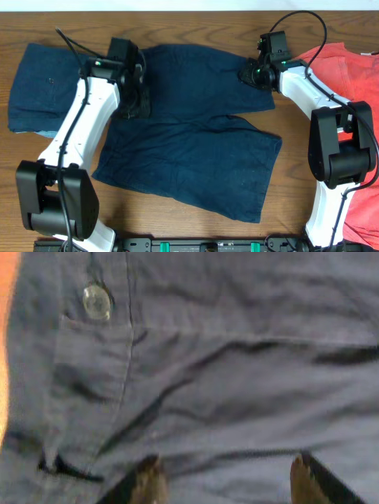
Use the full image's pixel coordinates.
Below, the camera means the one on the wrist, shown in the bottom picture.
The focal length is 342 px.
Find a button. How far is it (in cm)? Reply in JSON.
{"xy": [96, 302], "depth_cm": 18.9}
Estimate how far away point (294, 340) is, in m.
0.202
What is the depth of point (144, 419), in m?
0.204
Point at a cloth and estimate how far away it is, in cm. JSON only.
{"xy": [311, 319], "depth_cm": 20.2}
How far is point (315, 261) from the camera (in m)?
0.194
